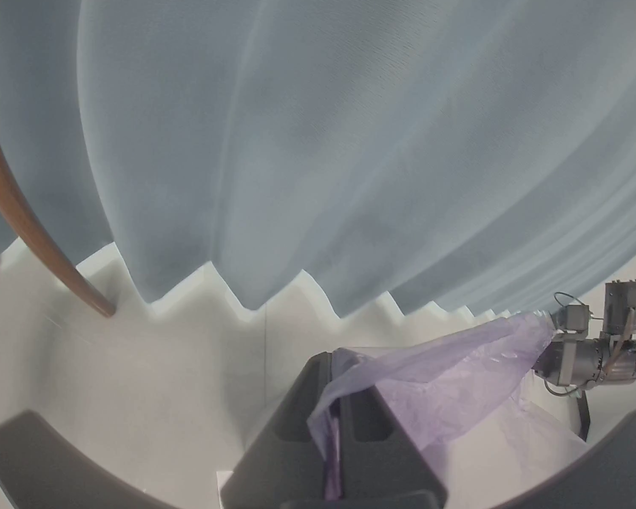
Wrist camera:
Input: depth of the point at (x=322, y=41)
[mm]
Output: 113 millimeters
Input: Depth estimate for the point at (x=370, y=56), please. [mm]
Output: 104 millimeters
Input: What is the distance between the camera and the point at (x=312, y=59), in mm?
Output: 125 millimeters
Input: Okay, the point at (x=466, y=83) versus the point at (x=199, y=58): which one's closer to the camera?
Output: the point at (x=199, y=58)
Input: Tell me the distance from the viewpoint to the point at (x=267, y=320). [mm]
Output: 439 millimeters
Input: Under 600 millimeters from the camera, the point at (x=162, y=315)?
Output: yes
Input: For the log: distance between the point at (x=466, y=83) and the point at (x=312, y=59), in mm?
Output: 187 millimeters
